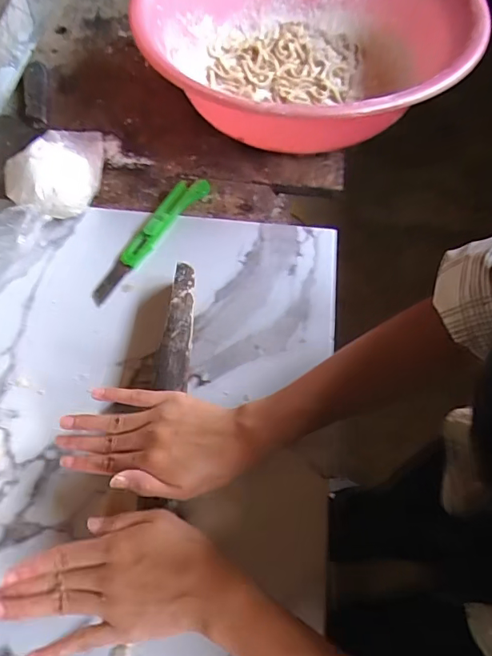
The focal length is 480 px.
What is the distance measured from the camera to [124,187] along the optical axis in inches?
23.06

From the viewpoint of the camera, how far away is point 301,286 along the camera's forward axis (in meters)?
0.511

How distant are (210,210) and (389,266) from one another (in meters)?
1.179

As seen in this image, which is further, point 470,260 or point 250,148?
point 250,148

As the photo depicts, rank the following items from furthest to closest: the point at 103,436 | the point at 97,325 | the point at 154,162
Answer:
the point at 154,162 > the point at 97,325 > the point at 103,436

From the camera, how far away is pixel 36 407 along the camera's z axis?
0.444 meters

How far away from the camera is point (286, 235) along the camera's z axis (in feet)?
1.775

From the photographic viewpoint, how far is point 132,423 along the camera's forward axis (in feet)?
1.278

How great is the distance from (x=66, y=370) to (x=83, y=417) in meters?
0.081

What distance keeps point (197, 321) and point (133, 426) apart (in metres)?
0.139

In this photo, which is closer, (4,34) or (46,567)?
(46,567)

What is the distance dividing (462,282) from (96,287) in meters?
0.351

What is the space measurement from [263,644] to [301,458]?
154mm

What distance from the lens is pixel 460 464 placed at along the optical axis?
485 millimetres

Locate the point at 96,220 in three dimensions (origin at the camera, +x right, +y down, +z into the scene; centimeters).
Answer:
(-17.3, -12.5, 54.7)

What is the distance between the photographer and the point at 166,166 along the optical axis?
60.3 cm

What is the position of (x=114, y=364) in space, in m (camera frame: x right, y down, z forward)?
(-0.128, 0.035, 0.463)

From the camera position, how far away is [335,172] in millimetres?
605

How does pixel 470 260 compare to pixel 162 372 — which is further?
pixel 162 372

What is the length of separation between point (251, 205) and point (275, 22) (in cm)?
35.9

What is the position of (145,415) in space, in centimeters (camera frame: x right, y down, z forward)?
(-8.3, 7.2, 38.9)

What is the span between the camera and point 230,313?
494 mm

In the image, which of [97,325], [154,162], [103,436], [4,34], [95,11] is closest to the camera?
[103,436]
